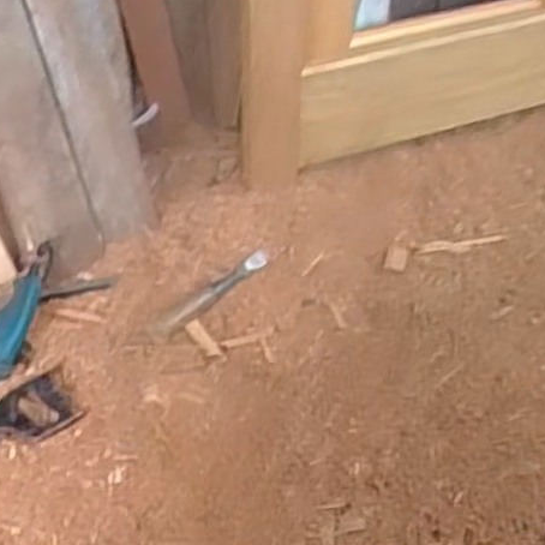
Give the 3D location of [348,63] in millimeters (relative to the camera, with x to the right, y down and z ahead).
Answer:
(129, -354, 1406)

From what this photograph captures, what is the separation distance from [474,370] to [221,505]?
447 mm

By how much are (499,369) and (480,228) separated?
277 mm

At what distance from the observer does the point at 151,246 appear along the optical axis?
1.406 metres

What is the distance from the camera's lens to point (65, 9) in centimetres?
125.2

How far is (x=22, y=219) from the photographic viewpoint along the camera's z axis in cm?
131.9

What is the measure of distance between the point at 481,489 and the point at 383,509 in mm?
149

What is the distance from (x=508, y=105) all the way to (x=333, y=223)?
0.452 metres

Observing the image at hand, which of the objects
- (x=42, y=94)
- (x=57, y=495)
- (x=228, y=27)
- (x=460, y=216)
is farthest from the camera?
(x=228, y=27)

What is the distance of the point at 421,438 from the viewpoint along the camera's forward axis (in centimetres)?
124.0

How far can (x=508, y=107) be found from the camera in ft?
5.281

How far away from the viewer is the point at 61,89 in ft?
4.190

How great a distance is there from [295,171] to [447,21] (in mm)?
382

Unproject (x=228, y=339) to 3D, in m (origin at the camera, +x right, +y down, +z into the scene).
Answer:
(-0.068, 0.104, 1.291)

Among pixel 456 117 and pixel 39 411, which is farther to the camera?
pixel 456 117

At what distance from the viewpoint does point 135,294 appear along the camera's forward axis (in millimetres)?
1344

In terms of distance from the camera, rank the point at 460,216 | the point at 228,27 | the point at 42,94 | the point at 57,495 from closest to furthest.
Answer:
the point at 57,495 → the point at 42,94 → the point at 460,216 → the point at 228,27

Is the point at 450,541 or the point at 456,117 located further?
the point at 456,117

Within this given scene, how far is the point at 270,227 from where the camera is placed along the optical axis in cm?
143.2

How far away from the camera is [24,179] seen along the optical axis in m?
1.303

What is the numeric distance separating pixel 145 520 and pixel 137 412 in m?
0.161

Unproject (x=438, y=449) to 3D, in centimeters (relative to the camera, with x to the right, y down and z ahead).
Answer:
(24.6, 26.2, 123.4)

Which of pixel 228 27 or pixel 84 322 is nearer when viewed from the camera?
pixel 84 322
